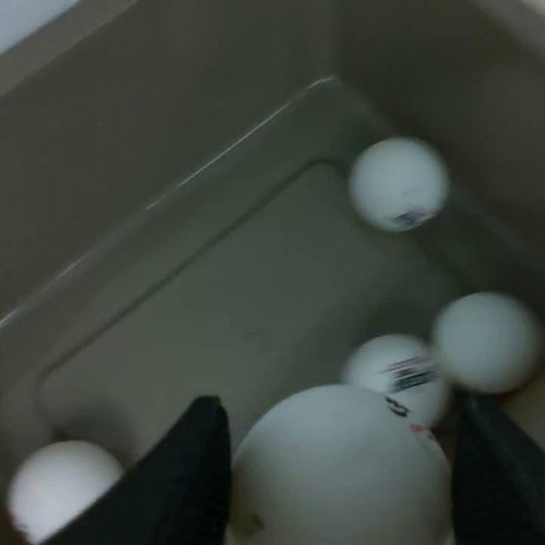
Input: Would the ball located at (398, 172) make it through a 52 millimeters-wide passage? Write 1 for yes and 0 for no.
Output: 1
